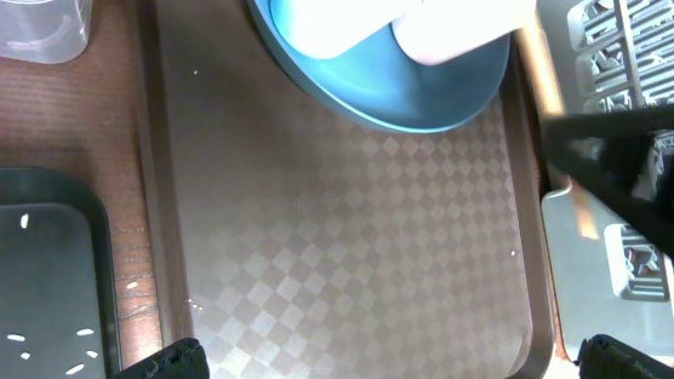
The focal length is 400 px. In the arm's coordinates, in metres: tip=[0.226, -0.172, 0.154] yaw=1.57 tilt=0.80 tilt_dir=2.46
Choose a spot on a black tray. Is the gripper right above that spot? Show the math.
Black tray: pixel (57, 292)
Spot straight below the gripper: (240, 305)
Offset right in the image ~ -0.084 m
Offset up in the image ~ 0.009 m
Image right, in the arm's axes = (cos(yaw), sin(yaw)) = (cos(1.57), sin(1.57)) = (0.001, 1.000)
Image up, in the arm's axes = (-sin(yaw), cos(yaw)) = (-1.000, 0.001)
Move = offset right * image right + offset up * image up = -0.084 * (0.001, 1.000) + 0.009 * (-1.000, 0.001) = (-0.009, -0.084) m
New position = tip + move = (0.226, -0.172) + (-0.009, -0.084) = (0.217, -0.256) m
Length of the move = sqrt((-0.009)**2 + (-0.084)**2) = 0.084 m
Lined up (within 0.02 m)? 0.084 >= 0.02, so no
